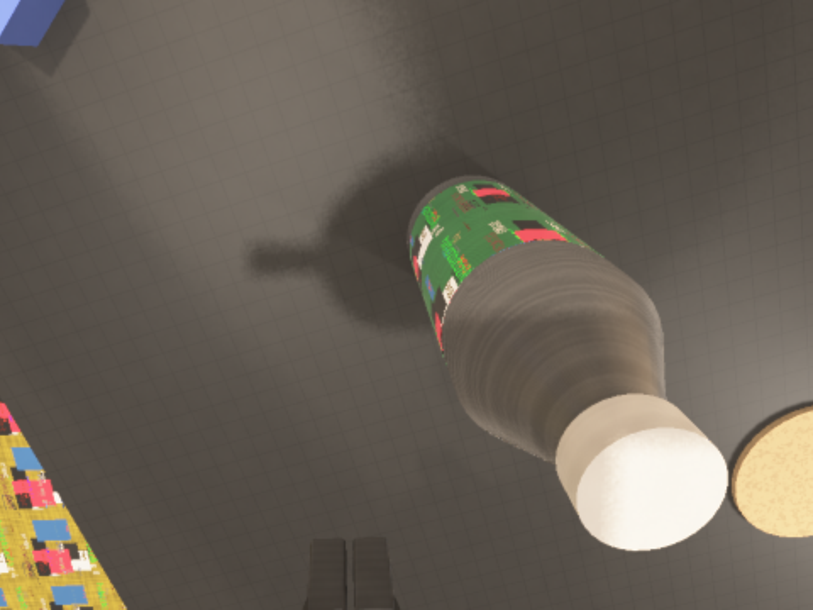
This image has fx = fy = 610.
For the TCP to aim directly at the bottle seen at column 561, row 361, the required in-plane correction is 5.1 cm right and 4.1 cm up.
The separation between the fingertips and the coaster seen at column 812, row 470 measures 34.0 cm.
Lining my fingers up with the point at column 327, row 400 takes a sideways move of 0.8 cm left.
